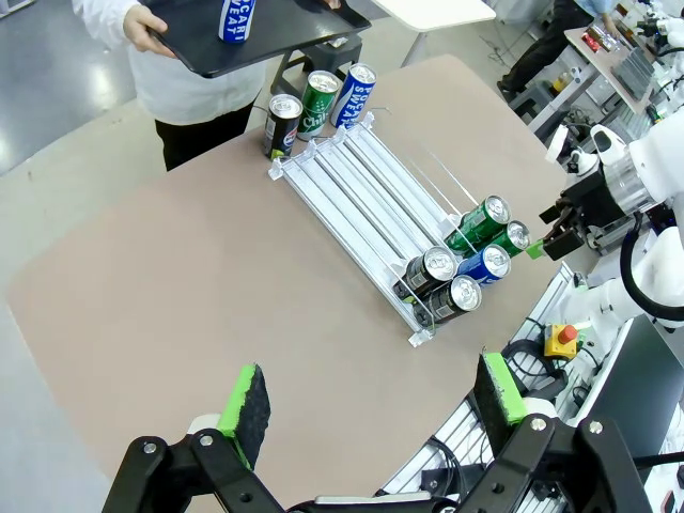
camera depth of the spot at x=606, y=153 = 40.8 centimeters.
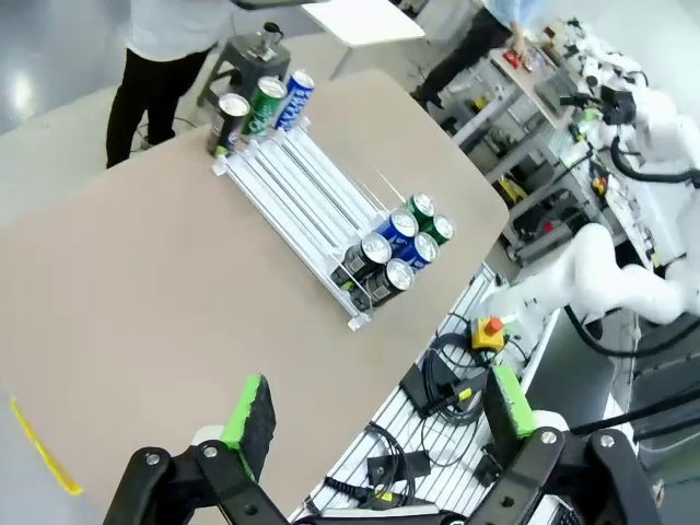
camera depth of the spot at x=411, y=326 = 74.2 centimeters.
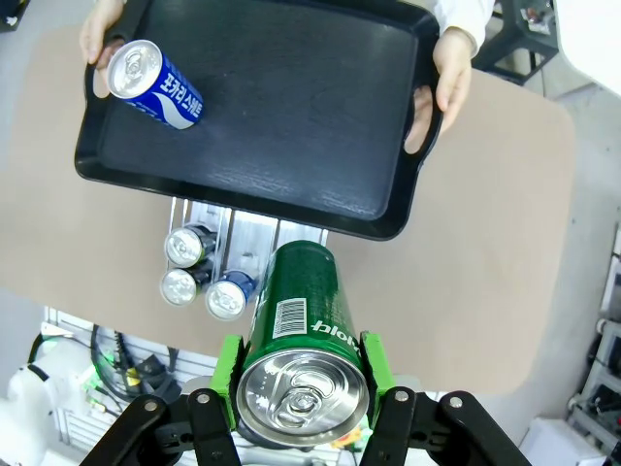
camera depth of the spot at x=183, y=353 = 73.2 centimeters.
